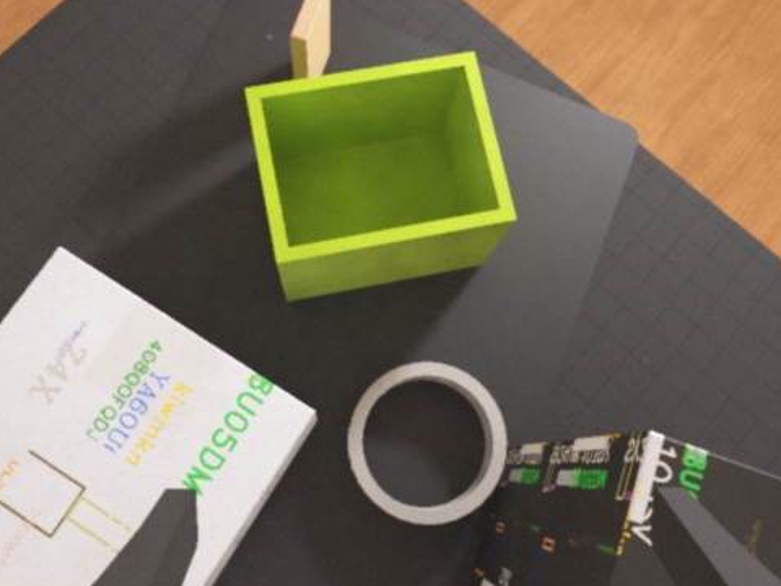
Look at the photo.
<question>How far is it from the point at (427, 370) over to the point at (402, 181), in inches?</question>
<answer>4.9</answer>
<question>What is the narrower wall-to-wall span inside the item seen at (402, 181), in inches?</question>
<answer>3.3</answer>
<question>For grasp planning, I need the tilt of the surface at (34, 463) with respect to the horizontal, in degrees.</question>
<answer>0</answer>
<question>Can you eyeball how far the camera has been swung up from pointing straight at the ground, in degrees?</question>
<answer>13</answer>
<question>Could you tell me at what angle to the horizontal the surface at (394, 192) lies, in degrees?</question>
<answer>0</answer>
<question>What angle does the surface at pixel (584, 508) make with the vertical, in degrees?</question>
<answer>0</answer>
